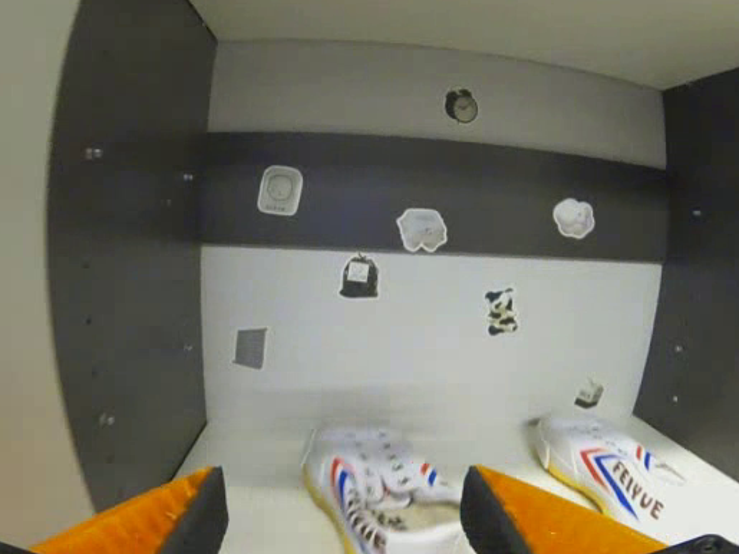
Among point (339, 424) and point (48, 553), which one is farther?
point (339, 424)

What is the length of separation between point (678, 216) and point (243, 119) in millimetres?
440

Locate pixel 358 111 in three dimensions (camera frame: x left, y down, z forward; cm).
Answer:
(0.8, -16.1, 37.0)

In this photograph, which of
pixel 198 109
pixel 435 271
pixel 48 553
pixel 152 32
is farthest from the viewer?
pixel 435 271

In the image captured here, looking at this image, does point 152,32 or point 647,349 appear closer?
point 152,32

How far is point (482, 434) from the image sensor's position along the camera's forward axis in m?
0.440

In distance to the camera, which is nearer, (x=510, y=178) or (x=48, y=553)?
(x=48, y=553)

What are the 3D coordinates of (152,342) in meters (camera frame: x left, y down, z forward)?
(0.144, 0.050, 0.279)

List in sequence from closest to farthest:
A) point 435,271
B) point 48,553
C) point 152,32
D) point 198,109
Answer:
point 48,553
point 152,32
point 198,109
point 435,271

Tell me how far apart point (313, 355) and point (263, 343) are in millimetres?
48

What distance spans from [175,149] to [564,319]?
0.383 meters

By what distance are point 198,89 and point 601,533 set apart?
0.391 meters

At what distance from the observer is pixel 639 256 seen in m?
0.413

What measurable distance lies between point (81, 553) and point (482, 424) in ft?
1.391

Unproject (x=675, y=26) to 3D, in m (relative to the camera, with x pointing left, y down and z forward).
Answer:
(-0.248, -0.223, 0.249)

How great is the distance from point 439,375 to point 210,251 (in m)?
0.249

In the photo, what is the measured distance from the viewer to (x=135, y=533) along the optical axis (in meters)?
0.090

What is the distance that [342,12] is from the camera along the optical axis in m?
0.310

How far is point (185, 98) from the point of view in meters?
0.298

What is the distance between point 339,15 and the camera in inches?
12.40

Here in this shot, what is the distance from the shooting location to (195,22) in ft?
0.964

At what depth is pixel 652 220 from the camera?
404 millimetres

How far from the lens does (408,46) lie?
14.20 inches
